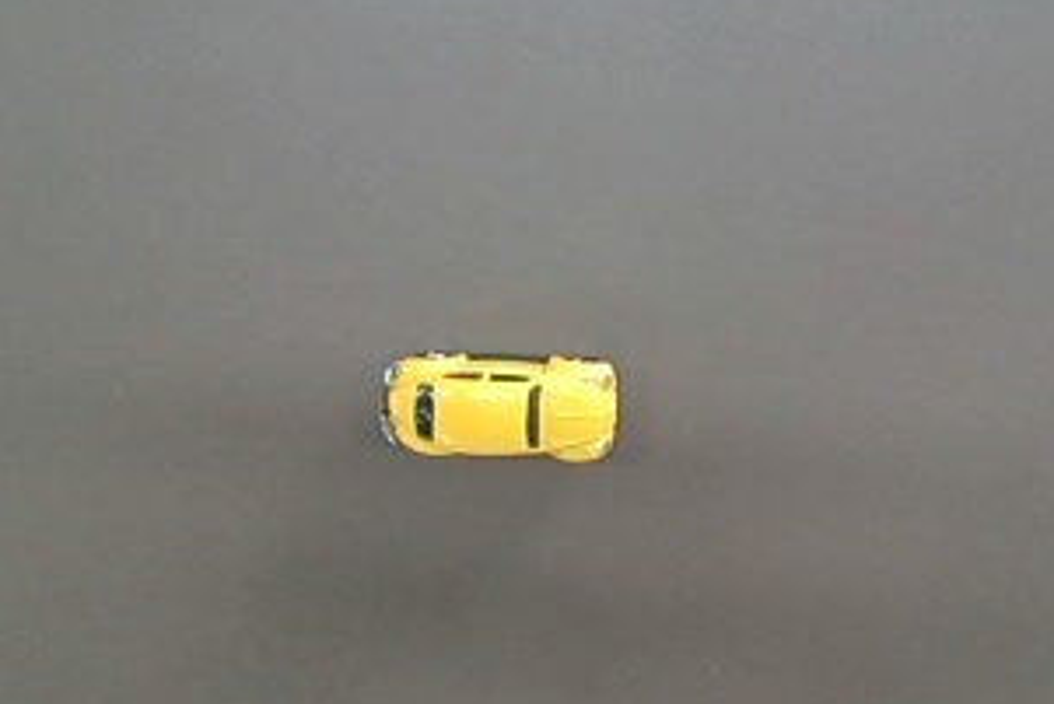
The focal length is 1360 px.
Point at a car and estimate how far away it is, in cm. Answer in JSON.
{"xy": [502, 408], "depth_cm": 61.3}
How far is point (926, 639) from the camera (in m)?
0.657
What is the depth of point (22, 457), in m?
0.657
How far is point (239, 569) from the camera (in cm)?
66.1
